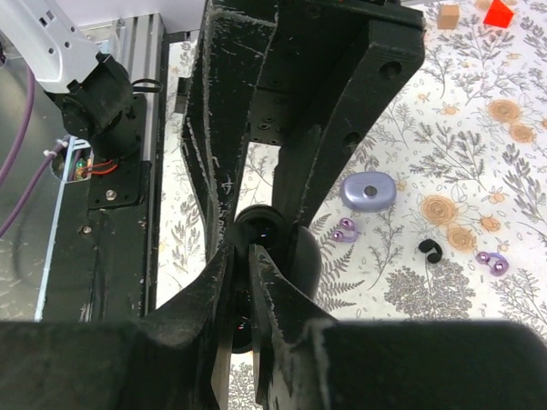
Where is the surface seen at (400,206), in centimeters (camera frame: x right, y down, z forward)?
(15.0, 0.2, 47.8)

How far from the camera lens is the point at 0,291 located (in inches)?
17.91

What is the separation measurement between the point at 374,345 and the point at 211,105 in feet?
0.405

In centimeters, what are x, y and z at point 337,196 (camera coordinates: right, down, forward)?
(7.7, -1.0, 49.1)

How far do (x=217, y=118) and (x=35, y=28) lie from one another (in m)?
0.334

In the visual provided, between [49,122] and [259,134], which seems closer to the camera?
[259,134]

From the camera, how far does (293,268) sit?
153 mm

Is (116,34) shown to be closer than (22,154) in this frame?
No

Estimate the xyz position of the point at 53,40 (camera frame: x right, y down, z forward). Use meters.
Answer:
(-0.223, -0.167, 0.380)

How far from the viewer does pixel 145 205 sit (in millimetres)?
502

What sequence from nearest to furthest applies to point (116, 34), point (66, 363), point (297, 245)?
point (66, 363), point (297, 245), point (116, 34)

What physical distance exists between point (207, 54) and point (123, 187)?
0.421 metres

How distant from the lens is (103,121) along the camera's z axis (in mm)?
448

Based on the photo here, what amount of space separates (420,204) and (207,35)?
406 millimetres

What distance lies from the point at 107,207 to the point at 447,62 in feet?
1.711

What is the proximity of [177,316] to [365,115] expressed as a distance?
0.356 feet

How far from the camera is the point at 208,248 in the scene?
0.183 metres

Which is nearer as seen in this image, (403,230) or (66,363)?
(66,363)

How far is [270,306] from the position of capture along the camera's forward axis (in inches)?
3.43

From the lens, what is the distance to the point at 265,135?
206mm

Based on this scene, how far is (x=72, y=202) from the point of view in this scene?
510 millimetres

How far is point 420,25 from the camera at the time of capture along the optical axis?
137 mm

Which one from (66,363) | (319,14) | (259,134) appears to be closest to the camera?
(66,363)
